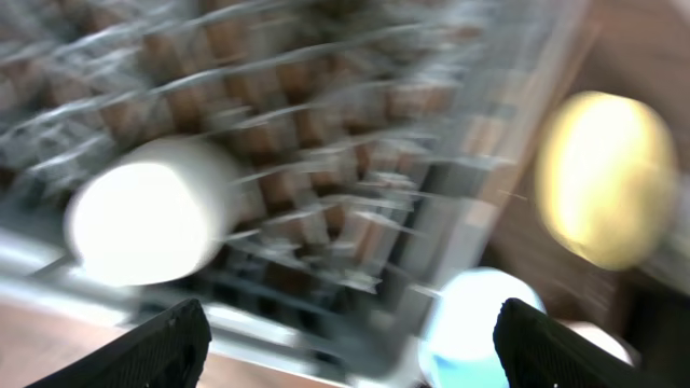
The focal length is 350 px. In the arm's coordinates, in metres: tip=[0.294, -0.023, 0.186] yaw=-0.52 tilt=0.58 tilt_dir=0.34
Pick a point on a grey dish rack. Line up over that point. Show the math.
Grey dish rack: pixel (334, 334)
Spot straight below the gripper: (251, 234)
Gap right in the picture ≈ 0.053 m
Gap up in the picture ≈ -0.071 m
Picture right, in the arm's axes = (cos(yaw), sin(yaw)) = (cos(-0.52), sin(-0.52)) = (0.868, -0.497)
Picture up, in the arm's axes = (-sin(yaw), cos(yaw)) = (0.497, 0.868)
Move = gap right * picture right + gap up * picture up = 0.053 * (0.868, -0.497) + (-0.071) * (0.497, 0.868) = (0.011, -0.088) m
New position = tip + move = (0.294, -0.023) + (0.011, -0.088) = (0.305, -0.111) m
Distance to move = sqrt(0.011^2 + (-0.088)^2) = 0.089 m
Lined up to begin with (within 0.02 m)? 0.089 >= 0.02, so no
